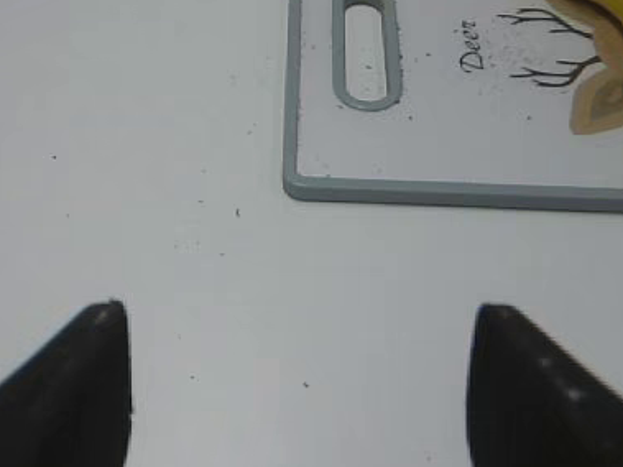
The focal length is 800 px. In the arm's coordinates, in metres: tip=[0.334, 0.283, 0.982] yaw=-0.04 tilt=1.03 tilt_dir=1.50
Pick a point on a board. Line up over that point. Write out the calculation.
Board: pixel (410, 184)
Spot straight below the gripper: below the picture
Error right in the picture ≈ 0.076 m
Error up in the picture ≈ 0.200 m
Picture right, in the arm's axes = (cos(yaw), sin(yaw)) = (cos(-0.04), sin(-0.04)) = (0.999, -0.040)
Picture up, in the arm's axes = (-sin(yaw), cos(yaw)) = (0.040, 0.999)
Move = error right * picture right + error up * picture up = 0.076 * (0.999, -0.040) + 0.200 * (0.040, 0.999) = (0.084, 0.197) m
Target = tip + move = (0.334, 0.283) + (0.084, 0.197) = (0.418, 0.480) m
Distance to move = sqrt(0.084^2 + 0.197^2) = 0.214 m
Lined up before the move (within 0.02 m)? 0.214 >= 0.02, so no
